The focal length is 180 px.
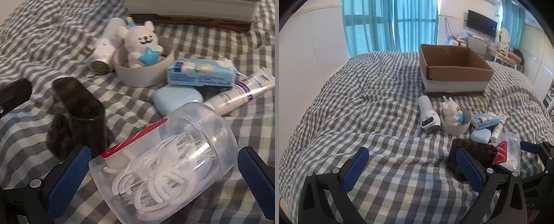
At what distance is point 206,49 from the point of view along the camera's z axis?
23.8 cm

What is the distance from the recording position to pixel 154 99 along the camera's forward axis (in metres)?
0.197

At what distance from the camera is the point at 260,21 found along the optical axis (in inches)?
8.86

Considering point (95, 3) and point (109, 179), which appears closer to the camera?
point (109, 179)

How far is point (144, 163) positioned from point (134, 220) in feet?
0.125

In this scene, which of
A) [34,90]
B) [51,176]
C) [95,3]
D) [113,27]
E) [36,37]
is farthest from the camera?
[95,3]

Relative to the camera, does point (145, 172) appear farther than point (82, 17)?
No

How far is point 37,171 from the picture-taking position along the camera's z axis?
0.420 ft

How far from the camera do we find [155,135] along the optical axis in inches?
4.21

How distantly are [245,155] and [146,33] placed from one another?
0.187 m

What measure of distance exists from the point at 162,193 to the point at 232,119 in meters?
0.097

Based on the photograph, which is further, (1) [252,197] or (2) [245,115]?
(2) [245,115]

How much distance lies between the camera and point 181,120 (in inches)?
4.30

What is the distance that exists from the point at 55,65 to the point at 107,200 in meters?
0.234

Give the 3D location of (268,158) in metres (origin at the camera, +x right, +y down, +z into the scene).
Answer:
(0.095, 0.037, 0.100)

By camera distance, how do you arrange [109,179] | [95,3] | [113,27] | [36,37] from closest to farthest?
[109,179], [113,27], [36,37], [95,3]

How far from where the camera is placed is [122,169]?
9.8 cm

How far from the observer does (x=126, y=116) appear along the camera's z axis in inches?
7.70

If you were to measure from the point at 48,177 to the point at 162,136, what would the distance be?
7.0 centimetres

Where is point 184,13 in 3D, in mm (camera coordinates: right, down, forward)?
(71, -155, 238)

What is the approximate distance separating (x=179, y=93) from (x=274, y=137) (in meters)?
0.107

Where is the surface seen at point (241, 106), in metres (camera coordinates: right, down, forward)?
(0.107, -0.003, 0.159)

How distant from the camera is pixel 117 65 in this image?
0.713ft
